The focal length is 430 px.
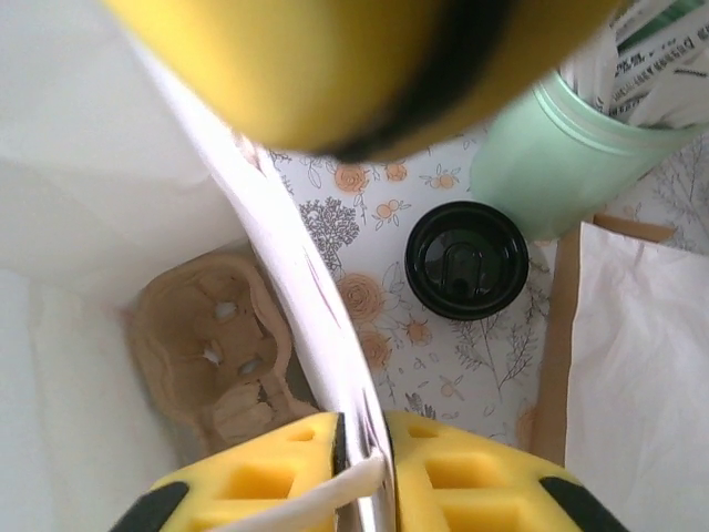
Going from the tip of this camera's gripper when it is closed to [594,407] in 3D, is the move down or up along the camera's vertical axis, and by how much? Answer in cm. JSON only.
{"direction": "down", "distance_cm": 5.4}

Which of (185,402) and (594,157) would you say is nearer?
(594,157)

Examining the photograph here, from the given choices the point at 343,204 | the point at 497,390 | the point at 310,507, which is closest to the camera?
the point at 310,507

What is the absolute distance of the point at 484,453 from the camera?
0.070 m

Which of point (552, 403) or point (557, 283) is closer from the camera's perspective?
point (552, 403)

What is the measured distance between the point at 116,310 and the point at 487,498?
1.007 ft

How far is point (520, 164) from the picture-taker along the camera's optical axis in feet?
0.939

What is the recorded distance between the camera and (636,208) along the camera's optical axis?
1.213 feet

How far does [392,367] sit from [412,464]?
268 mm

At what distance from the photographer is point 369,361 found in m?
0.333

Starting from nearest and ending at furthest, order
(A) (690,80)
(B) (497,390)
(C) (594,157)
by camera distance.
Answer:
(A) (690,80), (C) (594,157), (B) (497,390)

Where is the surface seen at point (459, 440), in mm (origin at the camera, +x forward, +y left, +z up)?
(75, -18, -30)

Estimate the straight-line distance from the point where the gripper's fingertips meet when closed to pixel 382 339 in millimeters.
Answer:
245

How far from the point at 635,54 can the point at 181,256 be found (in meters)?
0.286

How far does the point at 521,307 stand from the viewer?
34.5 centimetres

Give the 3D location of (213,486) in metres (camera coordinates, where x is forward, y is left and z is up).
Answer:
(0.062, 0.021, -0.032)

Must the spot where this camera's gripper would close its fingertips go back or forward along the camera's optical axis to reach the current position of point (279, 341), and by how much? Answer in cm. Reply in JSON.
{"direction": "forward", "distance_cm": 19.9}

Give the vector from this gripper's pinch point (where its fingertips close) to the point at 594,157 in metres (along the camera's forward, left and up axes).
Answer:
(0.145, -0.130, 0.095)

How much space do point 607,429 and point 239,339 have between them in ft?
0.828

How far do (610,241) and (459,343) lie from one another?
130 mm

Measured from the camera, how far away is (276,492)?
72mm

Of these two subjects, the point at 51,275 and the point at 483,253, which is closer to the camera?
the point at 51,275

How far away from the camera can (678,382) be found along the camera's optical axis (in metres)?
0.286

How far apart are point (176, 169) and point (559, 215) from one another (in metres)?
0.258

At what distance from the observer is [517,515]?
0.056m

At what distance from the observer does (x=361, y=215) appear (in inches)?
14.38

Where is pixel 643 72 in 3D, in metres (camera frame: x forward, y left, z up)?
(0.197, -0.132, 0.089)
